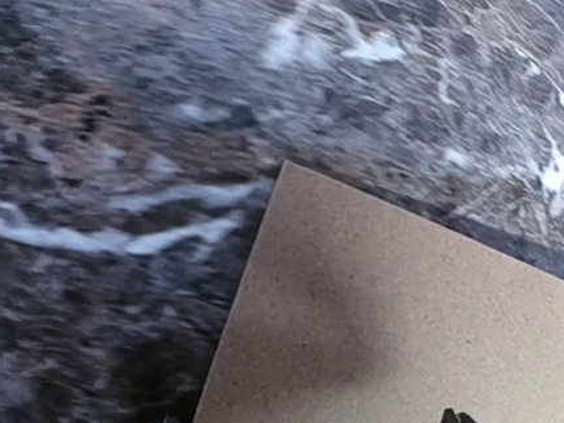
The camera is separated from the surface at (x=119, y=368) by 0.10 m.
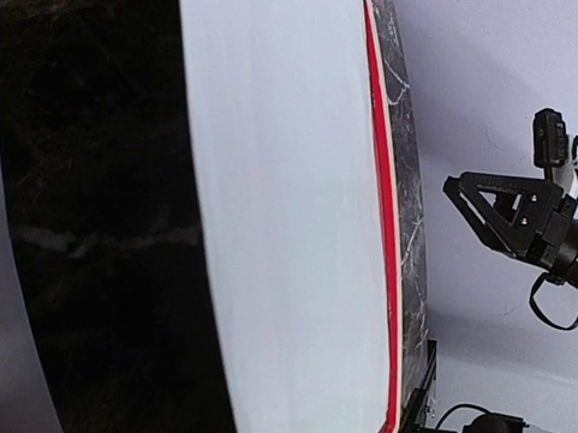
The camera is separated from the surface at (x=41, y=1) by 0.09 m.
